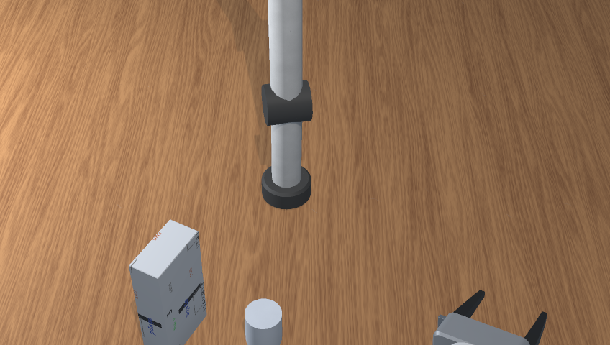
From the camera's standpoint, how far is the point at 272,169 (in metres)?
1.296

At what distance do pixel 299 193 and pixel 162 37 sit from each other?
1.740 ft

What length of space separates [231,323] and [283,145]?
0.269 metres

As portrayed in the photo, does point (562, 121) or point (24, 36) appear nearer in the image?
point (562, 121)

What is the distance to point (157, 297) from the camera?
102.5cm

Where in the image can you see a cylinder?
(263,323)

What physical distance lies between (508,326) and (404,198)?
0.273 meters

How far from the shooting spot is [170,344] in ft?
3.584

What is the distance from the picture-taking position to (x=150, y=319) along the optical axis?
3.505 feet

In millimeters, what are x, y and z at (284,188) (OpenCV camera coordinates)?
(-31, 25, 1303)

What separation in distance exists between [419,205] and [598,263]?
0.277 metres

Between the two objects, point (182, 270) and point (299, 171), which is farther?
point (299, 171)

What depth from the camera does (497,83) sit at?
156.3cm

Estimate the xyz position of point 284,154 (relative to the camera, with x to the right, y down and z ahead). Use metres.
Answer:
(-0.030, -0.027, 1.257)

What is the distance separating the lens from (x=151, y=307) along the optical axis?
1048mm

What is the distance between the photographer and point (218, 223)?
1.295 metres

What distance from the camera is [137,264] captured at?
3.319ft

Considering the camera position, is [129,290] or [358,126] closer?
[129,290]
